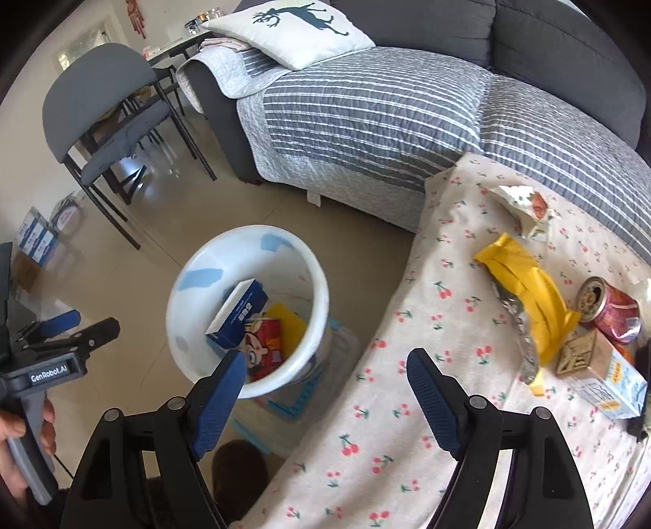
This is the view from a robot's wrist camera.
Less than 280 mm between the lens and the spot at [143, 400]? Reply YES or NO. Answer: NO
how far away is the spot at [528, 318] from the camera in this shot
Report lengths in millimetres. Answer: 151
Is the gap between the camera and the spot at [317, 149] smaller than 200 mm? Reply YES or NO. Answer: NO
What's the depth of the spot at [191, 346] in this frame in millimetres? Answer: 255
